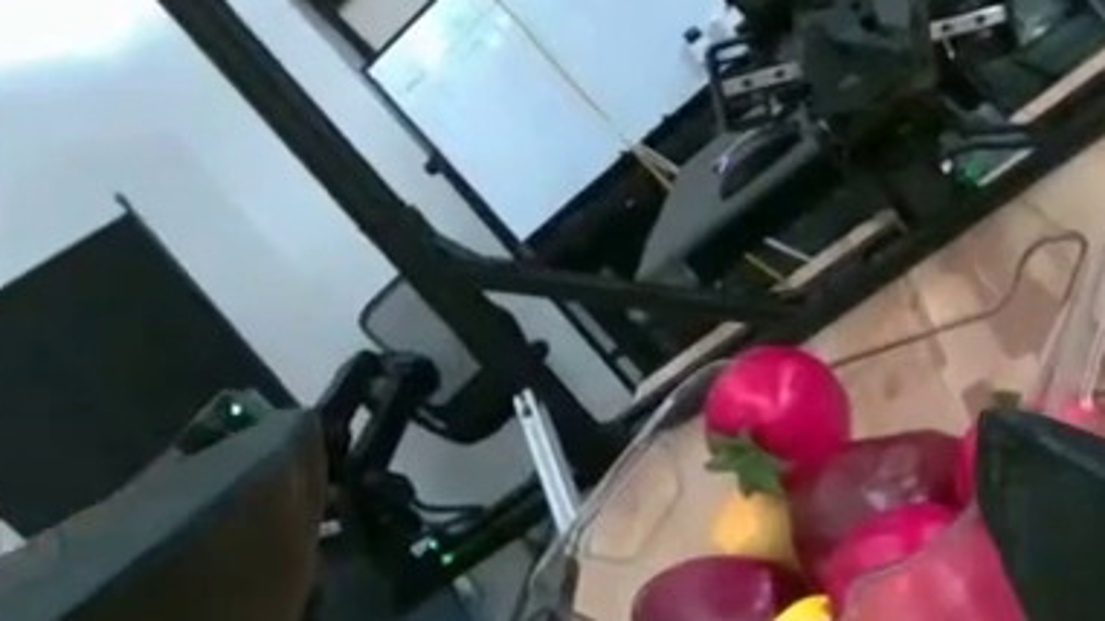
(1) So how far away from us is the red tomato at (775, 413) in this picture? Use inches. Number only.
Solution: 17.0
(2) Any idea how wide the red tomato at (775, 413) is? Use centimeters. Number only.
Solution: 6.5
